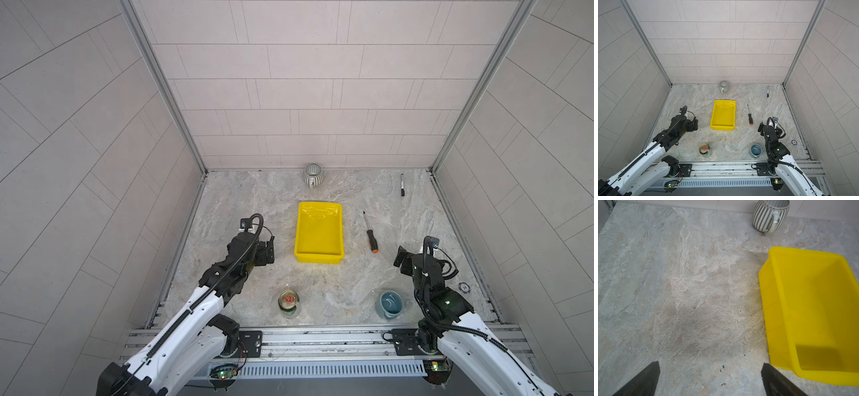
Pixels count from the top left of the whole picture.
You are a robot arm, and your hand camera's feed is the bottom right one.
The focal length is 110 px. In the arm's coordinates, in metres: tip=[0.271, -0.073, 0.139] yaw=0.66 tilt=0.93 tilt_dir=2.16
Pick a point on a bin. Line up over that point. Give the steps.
Bin: at (813, 301)
Where the gripper would land: (708, 358)
Error right in the image ≈ 0.267 m
Error up in the image ≈ 0.119 m
Image right, in the arm's axes = (cos(yaw), sin(yaw)) = (cos(0.66), sin(0.66)) = (0.790, 0.613)
Image up, in the arm's axes = (-sin(yaw), cos(yaw)) = (-0.613, 0.790)
Move = error right × image right + error up × image up = 0.267 × (0.790, 0.613) + 0.119 × (-0.613, 0.790) = (0.138, 0.258) m
New position = tip + move = (0.271, -0.073) + (0.138, 0.258) = (0.409, 0.185) m
Distance to move = √(0.138² + 0.258²) = 0.293 m
Lined up before moving (within 0.02 m)? 0.293 ≥ 0.02, so no
